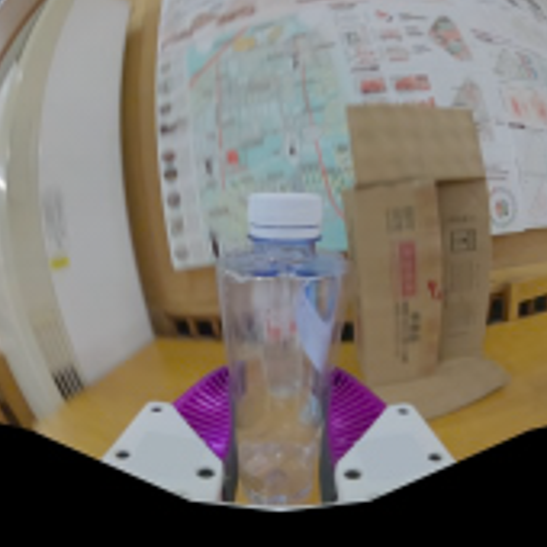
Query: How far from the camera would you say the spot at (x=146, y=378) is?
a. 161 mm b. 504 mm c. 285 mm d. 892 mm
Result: b
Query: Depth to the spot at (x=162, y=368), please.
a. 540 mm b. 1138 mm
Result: a
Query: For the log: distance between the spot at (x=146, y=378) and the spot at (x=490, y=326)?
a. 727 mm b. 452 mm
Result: a
